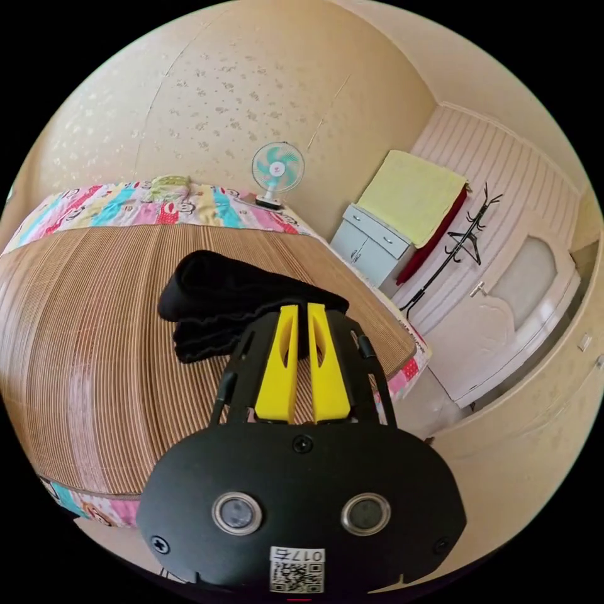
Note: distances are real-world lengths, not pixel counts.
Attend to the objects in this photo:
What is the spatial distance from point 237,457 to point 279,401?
2.7 centimetres

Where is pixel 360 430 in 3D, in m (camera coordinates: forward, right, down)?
(0.047, 0.018, 0.038)

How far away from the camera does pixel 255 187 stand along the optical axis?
1208 millimetres

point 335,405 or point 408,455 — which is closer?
point 408,455

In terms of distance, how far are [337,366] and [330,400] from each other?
1.7cm

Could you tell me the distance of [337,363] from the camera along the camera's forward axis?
0.08 meters

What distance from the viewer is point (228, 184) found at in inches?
43.41

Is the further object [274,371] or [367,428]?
[274,371]

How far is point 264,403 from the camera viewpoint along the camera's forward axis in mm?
62

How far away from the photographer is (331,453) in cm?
4.2

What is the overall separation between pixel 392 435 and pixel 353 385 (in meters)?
0.03

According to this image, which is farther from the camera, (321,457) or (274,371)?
(274,371)

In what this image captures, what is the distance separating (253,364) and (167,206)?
3.382ft

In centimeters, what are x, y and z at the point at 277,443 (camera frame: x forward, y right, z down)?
(4.5, -0.8, 4.0)

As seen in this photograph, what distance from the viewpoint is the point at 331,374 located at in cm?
7.3

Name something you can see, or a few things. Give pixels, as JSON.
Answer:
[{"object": "black pants", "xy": [220, 302]}, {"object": "fan", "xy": [277, 167]}]

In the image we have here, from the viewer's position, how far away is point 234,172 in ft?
3.45

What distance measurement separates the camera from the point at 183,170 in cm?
84.9
